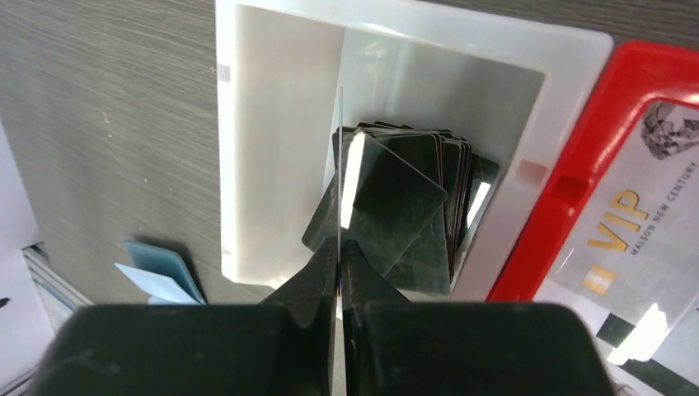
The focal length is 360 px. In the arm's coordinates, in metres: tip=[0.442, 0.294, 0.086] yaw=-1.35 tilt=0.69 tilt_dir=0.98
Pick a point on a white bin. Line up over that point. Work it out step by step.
White bin: pixel (481, 74)
Where the gripper would land: (380, 210)
Error right in the picture ≈ 0.037 m
Error up in the picture ≈ 0.066 m
Picture right, in the arm's axes = (cos(yaw), sin(yaw)) = (cos(-1.35), sin(-1.35)) = (0.219, -0.976)
Picture up, in the arm's axes = (-sin(yaw), cos(yaw)) = (0.976, 0.219)
Move = error right × picture right + error up × picture up = 0.037 × (0.219, -0.976) + 0.066 × (0.976, 0.219) = (0.073, -0.022) m
Goal = tip + move = (0.442, 0.294) + (0.073, -0.022) = (0.515, 0.272) m
Distance to move = √(0.073² + (-0.022)²) = 0.076 m
Lined up to begin with (within 0.02 m)? 0.076 ≥ 0.02, so no
